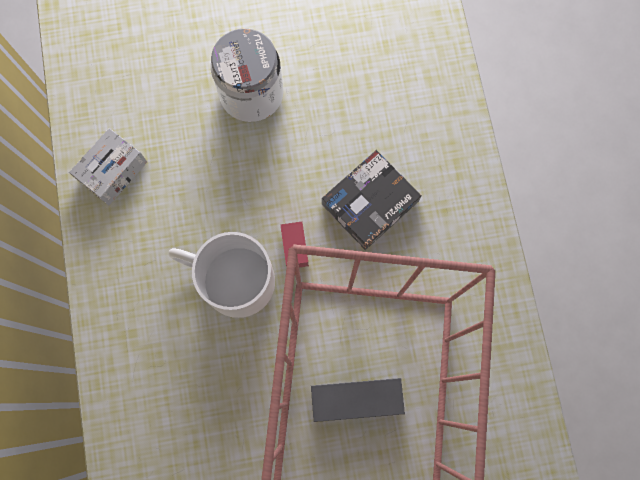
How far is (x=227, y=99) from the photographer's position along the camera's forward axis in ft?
2.704

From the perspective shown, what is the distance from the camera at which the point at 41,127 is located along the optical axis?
1.277m

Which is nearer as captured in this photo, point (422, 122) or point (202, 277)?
point (202, 277)

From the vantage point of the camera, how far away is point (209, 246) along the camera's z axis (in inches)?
30.81

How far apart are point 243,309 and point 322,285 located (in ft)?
0.349

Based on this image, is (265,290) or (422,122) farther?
(422,122)

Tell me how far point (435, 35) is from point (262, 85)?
25.2cm

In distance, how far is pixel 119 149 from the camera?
2.738ft

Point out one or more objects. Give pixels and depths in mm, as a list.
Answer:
- block (294,237): 821 mm

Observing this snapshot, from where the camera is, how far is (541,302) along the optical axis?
1.481 meters

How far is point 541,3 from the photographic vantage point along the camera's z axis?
64.07 inches

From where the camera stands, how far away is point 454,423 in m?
0.706

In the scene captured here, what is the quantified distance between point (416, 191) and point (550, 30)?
97.3cm

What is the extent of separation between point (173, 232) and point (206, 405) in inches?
8.07

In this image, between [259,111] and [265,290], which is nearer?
[265,290]

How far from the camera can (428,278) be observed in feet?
2.752

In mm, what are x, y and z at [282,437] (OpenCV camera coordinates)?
(-41, 218, 791)

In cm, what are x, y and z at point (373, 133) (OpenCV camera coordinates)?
(6.5, -13.0, 87.7)
